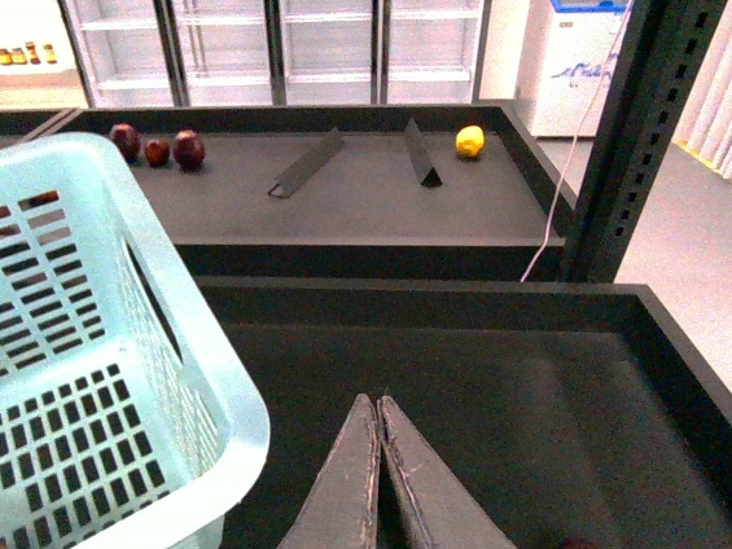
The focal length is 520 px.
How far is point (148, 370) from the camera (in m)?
0.416
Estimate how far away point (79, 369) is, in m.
0.446
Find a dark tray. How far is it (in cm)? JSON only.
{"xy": [500, 411], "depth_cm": 63.4}
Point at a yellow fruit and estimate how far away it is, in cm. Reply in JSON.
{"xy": [470, 140], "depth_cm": 124.9}
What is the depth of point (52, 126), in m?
1.308
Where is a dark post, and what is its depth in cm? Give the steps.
Pixel: (623, 137)
Opposite edges: (603, 112), (668, 139)
Size in the image = √((668 − 603)² + (139 − 112)²) = 70 px
Physical size ≈ 8.3 cm
Distance from the camera = focal length × physical size ÷ size in the image = 520 × 8.3 ÷ 70 = 61.7 cm
